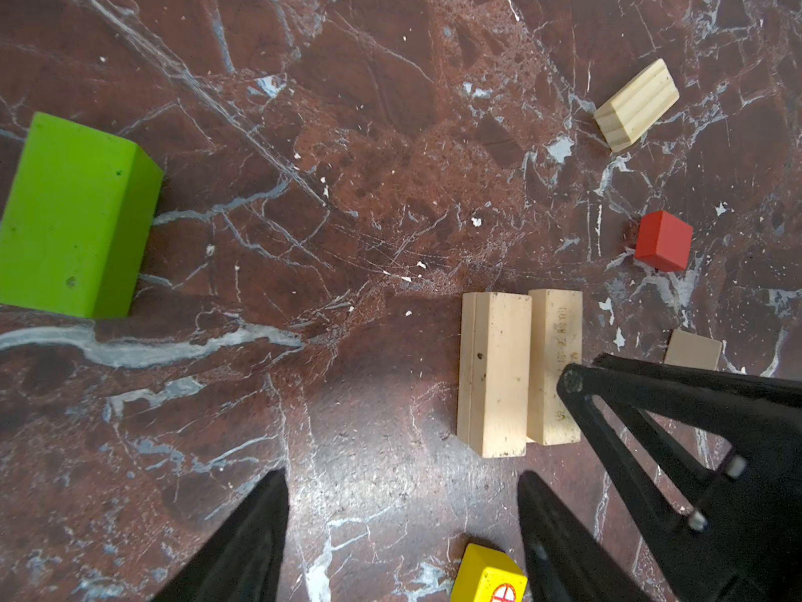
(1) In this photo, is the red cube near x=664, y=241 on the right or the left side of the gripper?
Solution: right
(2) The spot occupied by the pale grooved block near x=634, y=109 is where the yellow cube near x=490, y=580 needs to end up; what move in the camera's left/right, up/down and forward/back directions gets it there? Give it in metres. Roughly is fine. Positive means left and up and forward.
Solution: -0.11, +0.25, +0.05
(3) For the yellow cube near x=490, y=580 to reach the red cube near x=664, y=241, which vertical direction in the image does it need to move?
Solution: up
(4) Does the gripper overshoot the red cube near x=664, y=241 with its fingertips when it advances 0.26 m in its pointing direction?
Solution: yes
